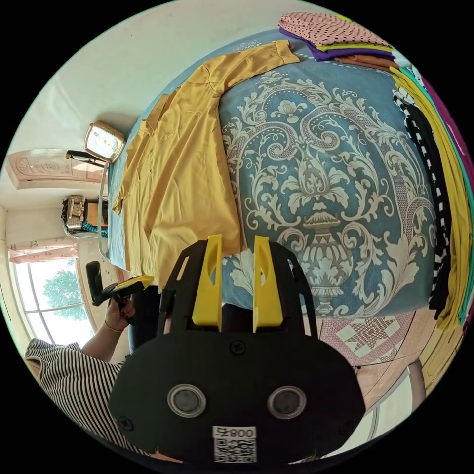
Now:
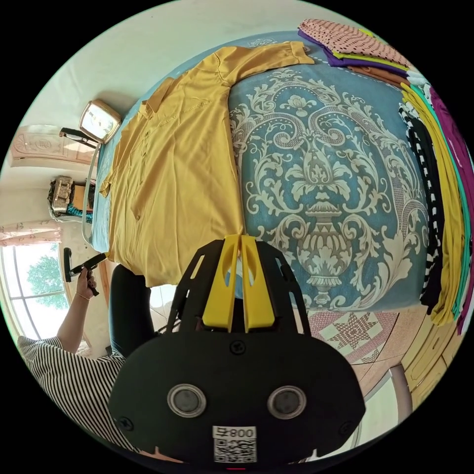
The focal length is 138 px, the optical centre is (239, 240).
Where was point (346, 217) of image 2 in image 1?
[345, 226]
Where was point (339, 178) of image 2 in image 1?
[336, 185]
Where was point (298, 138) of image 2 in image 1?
[292, 147]
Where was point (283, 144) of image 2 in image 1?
[276, 156]
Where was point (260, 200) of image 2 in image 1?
[259, 215]
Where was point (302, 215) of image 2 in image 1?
[300, 228]
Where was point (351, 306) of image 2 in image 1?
[355, 314]
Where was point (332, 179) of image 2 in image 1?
[328, 188]
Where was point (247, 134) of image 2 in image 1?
[242, 148]
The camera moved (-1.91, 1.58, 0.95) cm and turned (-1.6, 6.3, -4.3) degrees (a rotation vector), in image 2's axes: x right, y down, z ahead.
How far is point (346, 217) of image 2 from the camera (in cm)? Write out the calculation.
In image 1: (345, 226)
Lens distortion: too large to triangulate
Estimated depth ≈ 13.4 cm
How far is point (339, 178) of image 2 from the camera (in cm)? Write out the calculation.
In image 1: (336, 185)
Lens distortion: too large to triangulate
Estimated depth ≈ 13.6 cm
